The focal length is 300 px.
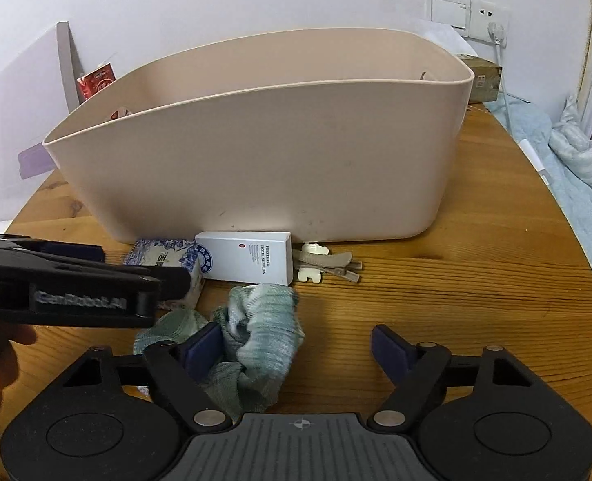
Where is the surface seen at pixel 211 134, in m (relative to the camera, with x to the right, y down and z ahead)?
(-0.040, -0.051, 0.136)

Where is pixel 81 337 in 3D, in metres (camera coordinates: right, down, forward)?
(-0.163, 0.070, 0.181)

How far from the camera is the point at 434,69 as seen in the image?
192 mm

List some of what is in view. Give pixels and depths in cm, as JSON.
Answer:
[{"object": "crumpled green cloth", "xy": [255, 331], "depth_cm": 12.0}, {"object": "white box", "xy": [251, 257], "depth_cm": 18.2}]

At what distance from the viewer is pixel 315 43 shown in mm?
262

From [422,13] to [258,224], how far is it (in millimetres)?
525

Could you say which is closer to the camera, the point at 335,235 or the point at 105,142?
the point at 105,142

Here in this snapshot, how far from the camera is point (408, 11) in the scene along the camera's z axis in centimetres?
41.0

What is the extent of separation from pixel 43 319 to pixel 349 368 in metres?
0.15

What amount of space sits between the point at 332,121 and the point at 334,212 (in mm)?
60

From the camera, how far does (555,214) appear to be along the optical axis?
0.21 m

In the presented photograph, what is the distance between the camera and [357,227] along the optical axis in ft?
0.61

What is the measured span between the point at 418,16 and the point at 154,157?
0.54 meters

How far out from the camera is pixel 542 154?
1.162 feet

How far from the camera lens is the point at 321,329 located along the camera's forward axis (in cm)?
17.0

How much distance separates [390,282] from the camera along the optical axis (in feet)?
0.61

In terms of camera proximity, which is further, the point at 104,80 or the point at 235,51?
the point at 104,80

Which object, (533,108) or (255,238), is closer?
(255,238)
